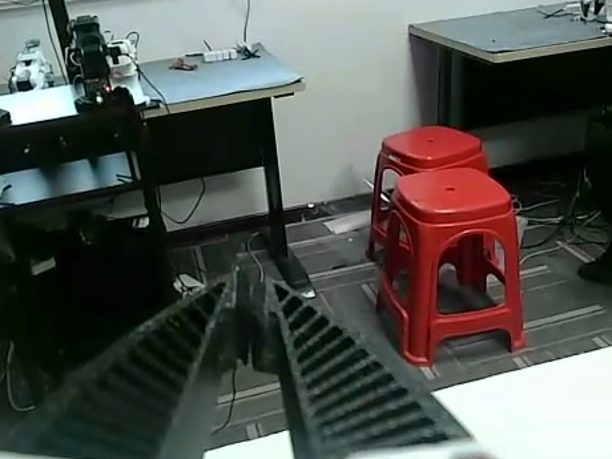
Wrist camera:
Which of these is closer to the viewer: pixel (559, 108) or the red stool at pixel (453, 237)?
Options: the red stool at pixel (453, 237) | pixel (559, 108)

the red stool at pixel (453, 237)

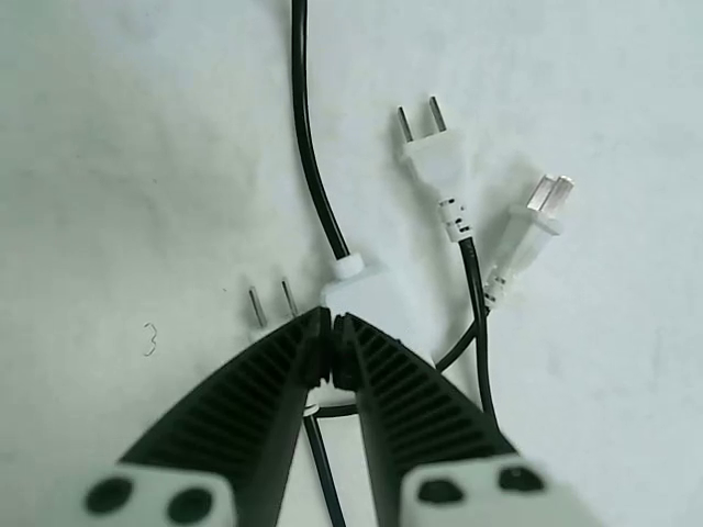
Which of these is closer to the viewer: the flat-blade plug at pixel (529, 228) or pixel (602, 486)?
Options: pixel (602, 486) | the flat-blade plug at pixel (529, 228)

the flat-blade plug at pixel (529, 228)

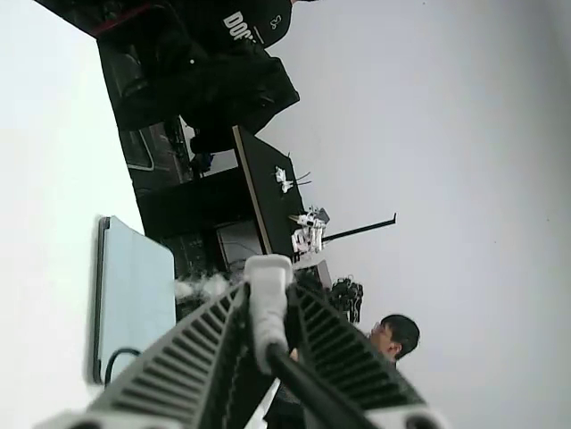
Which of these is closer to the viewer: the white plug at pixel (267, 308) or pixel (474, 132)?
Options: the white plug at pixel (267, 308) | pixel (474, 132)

the white plug at pixel (267, 308)

